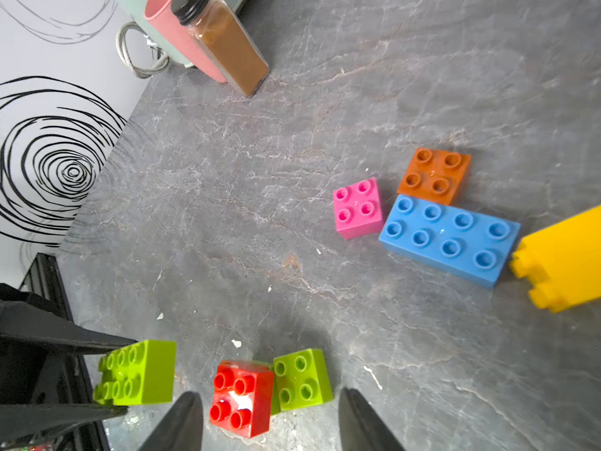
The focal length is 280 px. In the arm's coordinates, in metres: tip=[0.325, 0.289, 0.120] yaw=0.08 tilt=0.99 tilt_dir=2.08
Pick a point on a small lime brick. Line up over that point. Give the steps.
Small lime brick: at (303, 388)
Where the gripper would land: (361, 388)
Gap right in the picture ≈ -0.031 m
Gap up in the picture ≈ 0.000 m
Picture right, in the arm's axes = (cos(yaw), sin(yaw)) = (cos(0.08), sin(0.08)) = (0.997, 0.080)
Picture up, in the arm's axes = (-sin(yaw), cos(yaw)) = (-0.080, 0.997)
Move = gap right · picture right + gap up · picture up = -0.031 · (0.997, 0.080) + 0.000 · (-0.080, 0.997) = (-0.031, -0.002) m
Target = tip + move = (0.325, 0.289) + (-0.031, -0.002) = (0.294, 0.287) m
Length of the move = √((-0.031)² + (-0.002)²) = 0.031 m
Already lined up (within 0.02 m)? 0.031 ≥ 0.02, so no
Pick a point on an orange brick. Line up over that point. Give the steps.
Orange brick: at (435, 177)
Where the gripper would land: (361, 388)
Gap right in the picture ≈ 0.066 m
Gap up in the picture ≈ 0.113 m
Picture right, in the arm's axes = (cos(yaw), sin(yaw)) = (cos(0.08), sin(0.08)) = (0.997, 0.080)
Picture up, in the arm's axes = (-sin(yaw), cos(yaw)) = (-0.080, 0.997)
Move = gap right · picture right + gap up · picture up = 0.066 · (0.997, 0.080) + 0.113 · (-0.080, 0.997) = (0.057, 0.118) m
Target = tip + move = (0.325, 0.289) + (0.057, 0.118) = (0.382, 0.407) m
Length of the move = √(0.057² + 0.118²) = 0.131 m
Already lined up (within 0.02 m)? 0.131 ≥ 0.02, so no
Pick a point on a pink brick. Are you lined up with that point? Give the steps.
Pink brick: at (358, 203)
Where the gripper would land: (361, 388)
Gap right in the picture ≈ 0.018 m
Gap up in the picture ≈ 0.112 m
Picture right, in the arm's axes = (cos(yaw), sin(yaw)) = (cos(0.08), sin(0.08)) = (0.997, 0.080)
Picture up, in the arm's axes = (-sin(yaw), cos(yaw)) = (-0.080, 0.997)
Move = gap right · picture right + gap up · picture up = 0.018 · (0.997, 0.080) + 0.112 · (-0.080, 0.997) = (0.009, 0.113) m
Target = tip + move = (0.325, 0.289) + (0.009, 0.113) = (0.334, 0.402) m
Length of the move = √(0.009² + 0.113²) = 0.113 m
Lined up (within 0.02 m)? 0.113 ≥ 0.02, so no
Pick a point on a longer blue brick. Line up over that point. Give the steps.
Longer blue brick: at (462, 240)
Where the gripper would land: (361, 388)
Gap right in the picture ≈ 0.071 m
Gap up in the picture ≈ 0.073 m
Picture right, in the arm's axes = (cos(yaw), sin(yaw)) = (cos(0.08), sin(0.08)) = (0.997, 0.080)
Picture up, in the arm's axes = (-sin(yaw), cos(yaw)) = (-0.080, 0.997)
Move = gap right · picture right + gap up · picture up = 0.071 · (0.997, 0.080) + 0.073 · (-0.080, 0.997) = (0.065, 0.078) m
Target = tip + move = (0.325, 0.289) + (0.065, 0.078) = (0.390, 0.367) m
Length of the move = √(0.065² + 0.078²) = 0.102 m
Already lined up (within 0.02 m)? 0.102 ≥ 0.02, so no
